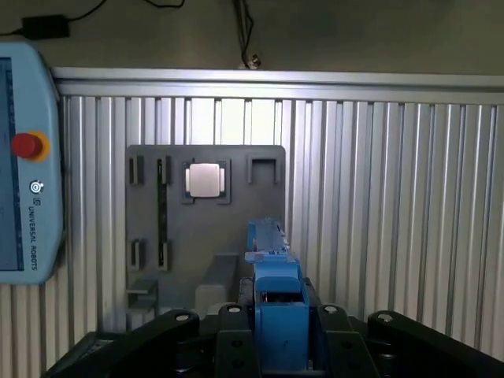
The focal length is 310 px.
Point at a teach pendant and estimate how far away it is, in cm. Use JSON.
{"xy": [28, 158], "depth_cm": 36.8}
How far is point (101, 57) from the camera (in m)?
1.22
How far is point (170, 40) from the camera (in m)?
1.22
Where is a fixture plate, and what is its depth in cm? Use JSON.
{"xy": [205, 237], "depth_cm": 40.9}
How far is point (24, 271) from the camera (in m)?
0.38
